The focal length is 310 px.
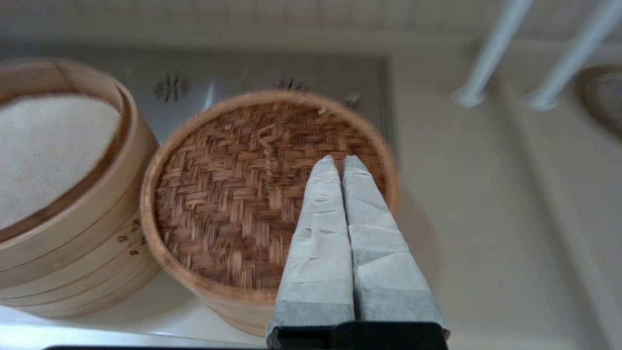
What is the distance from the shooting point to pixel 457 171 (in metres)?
0.529

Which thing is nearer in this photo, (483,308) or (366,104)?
(483,308)

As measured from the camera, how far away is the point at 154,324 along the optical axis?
0.396 m

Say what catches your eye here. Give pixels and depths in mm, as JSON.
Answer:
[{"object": "lid", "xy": [233, 194], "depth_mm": 318}]

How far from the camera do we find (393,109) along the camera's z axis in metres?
0.613

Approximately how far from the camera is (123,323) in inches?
15.53

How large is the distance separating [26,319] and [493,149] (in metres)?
0.731

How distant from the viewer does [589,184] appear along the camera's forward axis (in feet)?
1.697

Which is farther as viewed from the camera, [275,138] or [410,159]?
[410,159]

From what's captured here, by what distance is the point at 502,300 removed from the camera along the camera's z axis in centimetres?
41.3

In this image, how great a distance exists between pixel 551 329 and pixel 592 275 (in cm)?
10.1

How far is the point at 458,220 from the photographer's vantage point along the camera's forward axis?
0.481 m

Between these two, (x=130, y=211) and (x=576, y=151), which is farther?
(x=576, y=151)

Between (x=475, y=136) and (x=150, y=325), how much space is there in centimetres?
58.9

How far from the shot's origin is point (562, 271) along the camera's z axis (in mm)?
428

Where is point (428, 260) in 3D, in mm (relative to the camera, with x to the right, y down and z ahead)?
(166, 120, 450)

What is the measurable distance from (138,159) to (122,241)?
91 millimetres

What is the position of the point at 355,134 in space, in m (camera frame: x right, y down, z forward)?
(0.050, -0.048, 0.364)
